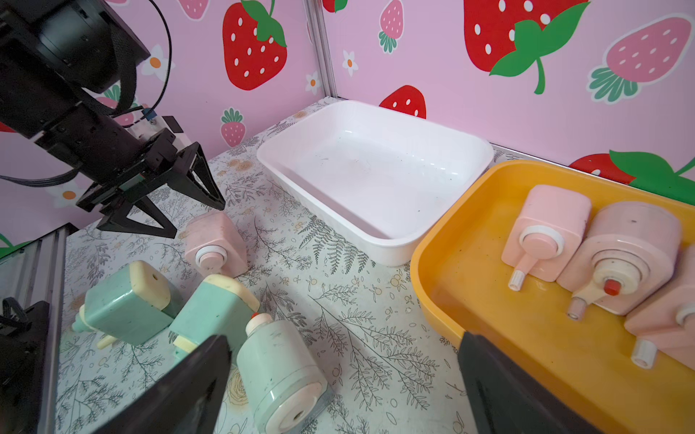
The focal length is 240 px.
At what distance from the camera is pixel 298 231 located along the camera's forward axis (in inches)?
15.86

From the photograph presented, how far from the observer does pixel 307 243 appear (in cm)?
38.2

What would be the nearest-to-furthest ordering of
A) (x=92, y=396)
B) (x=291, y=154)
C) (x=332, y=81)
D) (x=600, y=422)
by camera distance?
(x=600, y=422)
(x=92, y=396)
(x=291, y=154)
(x=332, y=81)

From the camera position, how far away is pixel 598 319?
24.5 centimetres

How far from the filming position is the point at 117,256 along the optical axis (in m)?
0.437

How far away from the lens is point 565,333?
0.243m

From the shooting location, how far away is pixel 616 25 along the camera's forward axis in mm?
309

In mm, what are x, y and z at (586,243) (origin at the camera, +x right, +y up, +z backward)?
(226, -27, -225)

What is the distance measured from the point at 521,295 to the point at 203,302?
0.344 m

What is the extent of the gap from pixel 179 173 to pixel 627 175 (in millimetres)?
619

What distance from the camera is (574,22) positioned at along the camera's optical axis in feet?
1.095

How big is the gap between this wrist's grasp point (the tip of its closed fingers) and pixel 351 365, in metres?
0.192

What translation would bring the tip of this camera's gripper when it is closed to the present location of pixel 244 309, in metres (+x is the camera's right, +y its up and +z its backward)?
(-0.105, -0.046, -0.164)

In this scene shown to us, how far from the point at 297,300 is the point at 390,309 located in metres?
0.120

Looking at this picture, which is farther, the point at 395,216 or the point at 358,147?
the point at 358,147

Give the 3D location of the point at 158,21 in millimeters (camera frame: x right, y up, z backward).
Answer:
(-366, 353, -480)

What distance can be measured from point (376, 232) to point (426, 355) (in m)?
0.166

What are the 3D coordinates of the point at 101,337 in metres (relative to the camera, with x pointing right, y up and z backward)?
(-0.328, -0.159, -0.331)

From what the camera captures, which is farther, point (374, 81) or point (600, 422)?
point (374, 81)

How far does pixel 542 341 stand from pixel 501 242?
0.114 metres

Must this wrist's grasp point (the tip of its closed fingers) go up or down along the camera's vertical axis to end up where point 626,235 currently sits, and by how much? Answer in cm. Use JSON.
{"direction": "up", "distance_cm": 3.3}

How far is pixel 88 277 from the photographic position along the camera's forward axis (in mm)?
414

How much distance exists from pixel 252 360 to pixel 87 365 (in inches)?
11.18

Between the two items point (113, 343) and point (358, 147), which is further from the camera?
point (358, 147)

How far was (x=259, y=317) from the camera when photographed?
23.0 cm

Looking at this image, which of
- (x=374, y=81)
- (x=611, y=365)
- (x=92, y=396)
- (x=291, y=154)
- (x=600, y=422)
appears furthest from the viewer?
(x=374, y=81)

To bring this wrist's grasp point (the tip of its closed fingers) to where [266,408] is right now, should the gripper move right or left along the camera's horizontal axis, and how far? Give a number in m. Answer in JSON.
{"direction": "left", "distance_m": 0.054}
